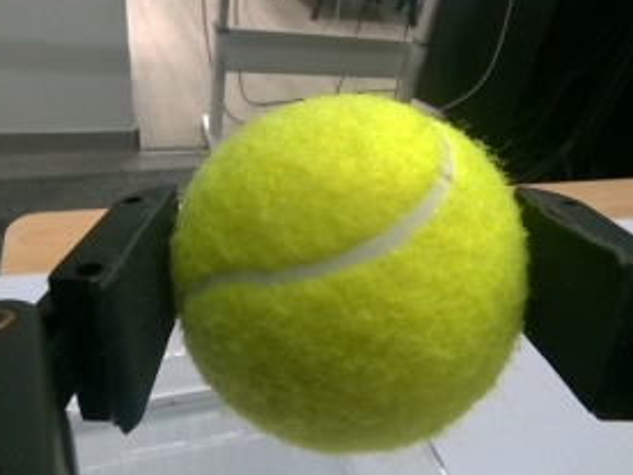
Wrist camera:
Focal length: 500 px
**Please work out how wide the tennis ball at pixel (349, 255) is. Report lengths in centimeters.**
6.5 cm, roughly.

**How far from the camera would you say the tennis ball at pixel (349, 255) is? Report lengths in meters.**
Somewhere near 0.078 m.

